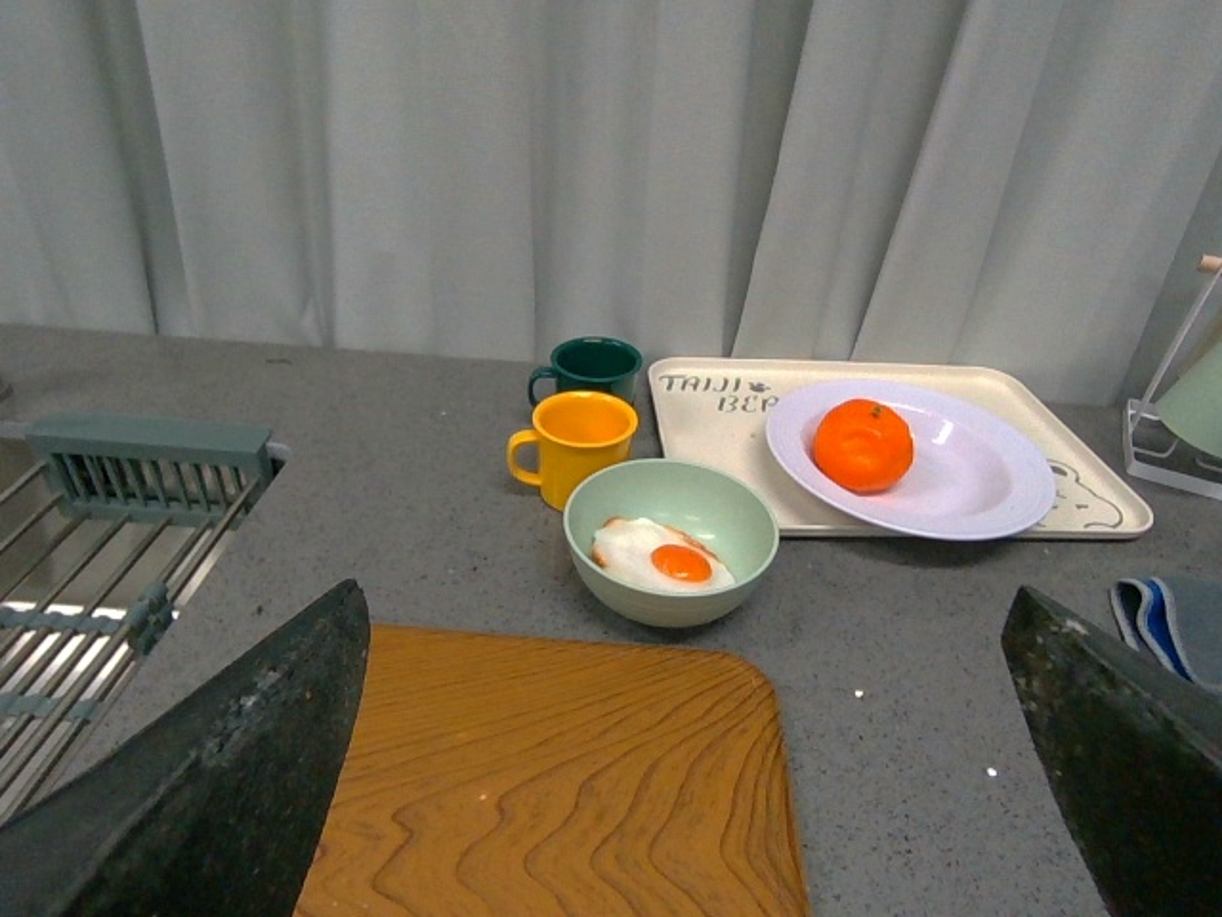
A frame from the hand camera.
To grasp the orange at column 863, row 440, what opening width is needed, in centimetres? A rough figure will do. Close to 8 cm.
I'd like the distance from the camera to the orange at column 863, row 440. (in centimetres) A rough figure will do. 58 cm, roughly.
